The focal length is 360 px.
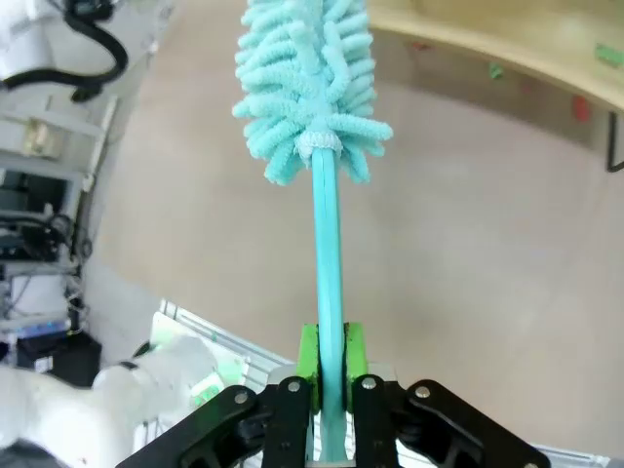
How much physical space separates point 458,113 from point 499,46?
147 mm

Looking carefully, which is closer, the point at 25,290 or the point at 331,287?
the point at 331,287

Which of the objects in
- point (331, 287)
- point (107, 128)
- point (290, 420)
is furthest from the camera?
point (107, 128)

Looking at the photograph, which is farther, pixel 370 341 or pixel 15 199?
pixel 15 199

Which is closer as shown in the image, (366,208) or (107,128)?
(366,208)

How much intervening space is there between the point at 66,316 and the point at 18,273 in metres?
0.433

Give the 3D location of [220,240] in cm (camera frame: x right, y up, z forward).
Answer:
(-12.7, 0.6, 54.7)

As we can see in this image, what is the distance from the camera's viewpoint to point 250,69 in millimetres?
132

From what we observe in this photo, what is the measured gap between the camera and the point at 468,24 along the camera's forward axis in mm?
264

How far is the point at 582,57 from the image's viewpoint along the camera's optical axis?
8.55 inches

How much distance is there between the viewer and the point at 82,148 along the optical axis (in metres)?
2.023

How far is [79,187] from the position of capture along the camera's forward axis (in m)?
2.024

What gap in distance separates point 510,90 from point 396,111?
159 millimetres

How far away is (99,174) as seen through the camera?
2079 mm

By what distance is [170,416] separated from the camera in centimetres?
58.5

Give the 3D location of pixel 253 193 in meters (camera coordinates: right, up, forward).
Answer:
(-0.073, 0.075, 0.524)

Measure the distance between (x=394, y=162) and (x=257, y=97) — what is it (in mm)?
343

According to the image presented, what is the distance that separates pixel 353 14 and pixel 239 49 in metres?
0.490

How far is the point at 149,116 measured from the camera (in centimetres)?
62.1

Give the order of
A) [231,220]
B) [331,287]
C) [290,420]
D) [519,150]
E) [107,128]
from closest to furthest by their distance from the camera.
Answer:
[290,420]
[331,287]
[519,150]
[231,220]
[107,128]

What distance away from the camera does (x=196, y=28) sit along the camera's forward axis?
581 mm

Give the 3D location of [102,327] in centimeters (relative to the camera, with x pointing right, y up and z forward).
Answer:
(-123.8, -51.6, 194.4)

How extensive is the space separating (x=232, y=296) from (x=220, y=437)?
460 mm
